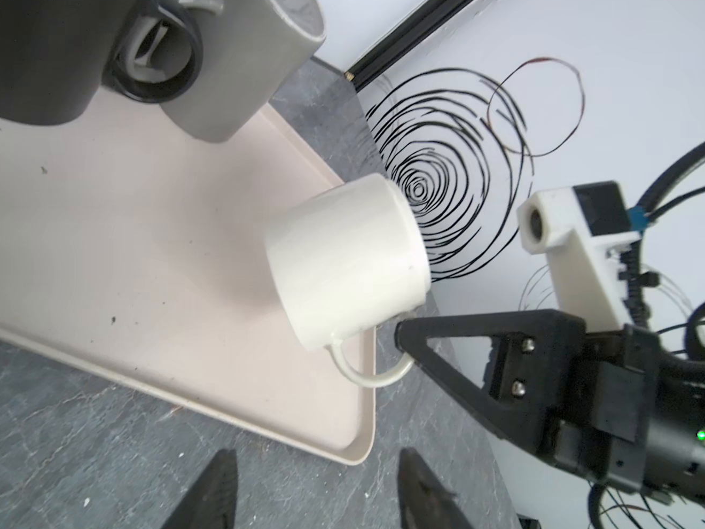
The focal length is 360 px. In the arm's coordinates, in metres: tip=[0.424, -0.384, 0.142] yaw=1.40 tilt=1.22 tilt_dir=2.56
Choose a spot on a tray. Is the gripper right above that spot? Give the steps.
Tray: at (77, 238)
Going straight down, the gripper lands at: (104, 485)
Error right in the picture ~ -0.048 m
Error up in the picture ~ 0.105 m
Picture right, in the arm's axes = (cos(yaw), sin(yaw)) = (cos(1.40), sin(1.40)) = (0.170, 0.985)
Picture up, in the arm's axes = (-sin(yaw), cos(yaw)) = (-0.985, 0.170)
Move = error right * picture right + error up * picture up = -0.048 * (0.170, 0.985) + 0.105 * (-0.985, 0.170) = (-0.112, -0.029) m
Target = tip + move = (0.424, -0.384) + (-0.112, -0.029) = (0.312, -0.413) m
Length of the move = sqrt((-0.112)**2 + (-0.029)**2) = 0.116 m
Lined up (within 0.02 m)? 0.116 >= 0.02, so no
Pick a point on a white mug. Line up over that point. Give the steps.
White mug: at (347, 261)
Going straight down, the gripper lands at: (104, 485)
Error right in the picture ~ 0.043 m
Error up in the picture ~ 0.088 m
Picture right, in the arm's axes = (cos(yaw), sin(yaw)) = (cos(1.40), sin(1.40)) = (0.170, 0.985)
Picture up, in the arm's axes = (-sin(yaw), cos(yaw)) = (-0.985, 0.170)
Move = error right * picture right + error up * picture up = 0.043 * (0.170, 0.985) + 0.088 * (-0.985, 0.170) = (-0.079, 0.057) m
Target = tip + move = (0.424, -0.384) + (-0.079, 0.057) = (0.345, -0.327) m
Length of the move = sqrt((-0.079)**2 + 0.057**2) = 0.097 m
Already lined up (within 0.02 m)? 0.097 >= 0.02, so no
